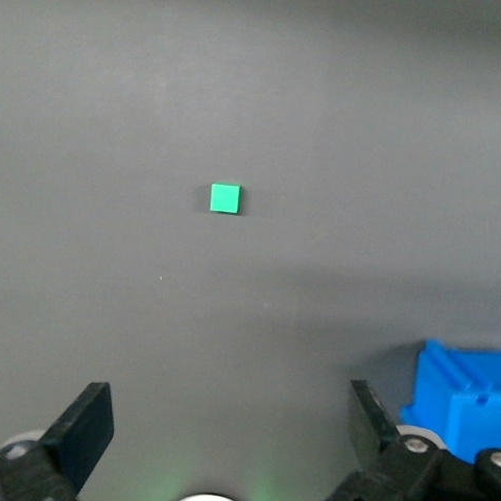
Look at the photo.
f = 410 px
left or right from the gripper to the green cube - Left.
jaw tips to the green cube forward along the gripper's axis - 0.382 m.
